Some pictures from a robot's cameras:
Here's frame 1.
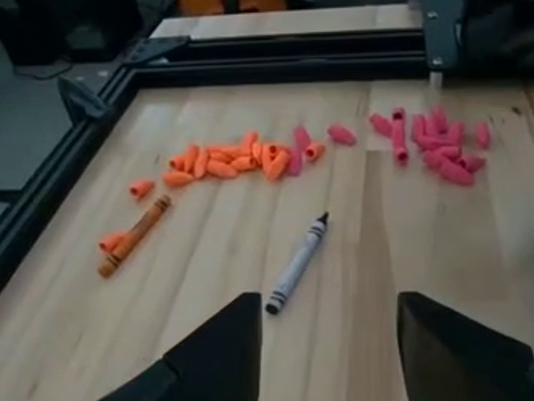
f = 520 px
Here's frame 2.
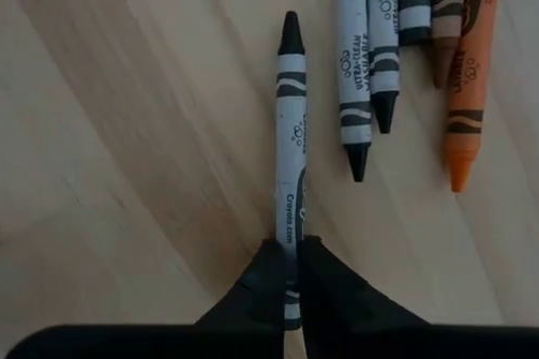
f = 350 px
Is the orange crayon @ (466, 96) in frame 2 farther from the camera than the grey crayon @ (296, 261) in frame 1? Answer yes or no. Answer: No.
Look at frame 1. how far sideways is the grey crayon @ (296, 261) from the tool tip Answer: Left by 9 mm.
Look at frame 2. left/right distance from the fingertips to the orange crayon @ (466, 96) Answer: Right by 46 mm.
